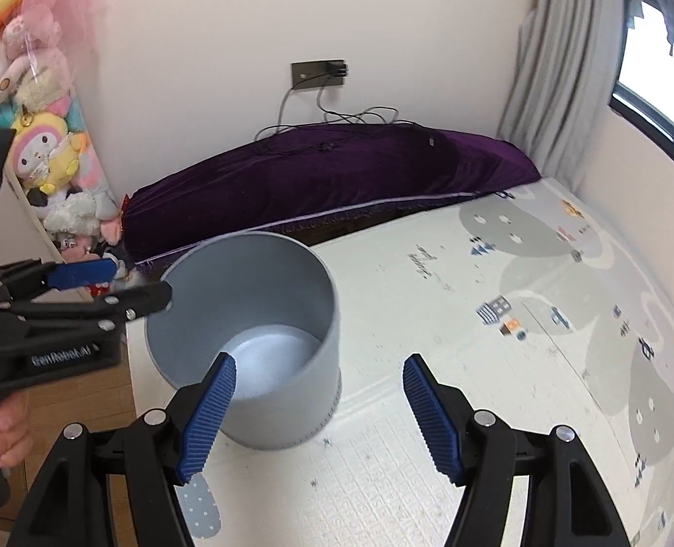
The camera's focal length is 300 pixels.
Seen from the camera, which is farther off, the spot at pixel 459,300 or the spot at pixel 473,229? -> the spot at pixel 473,229
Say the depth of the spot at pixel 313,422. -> about 387 mm
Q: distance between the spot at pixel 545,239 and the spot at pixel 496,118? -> about 720 mm
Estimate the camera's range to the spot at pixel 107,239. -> about 624 mm
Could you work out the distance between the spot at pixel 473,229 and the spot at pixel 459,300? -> about 290 mm
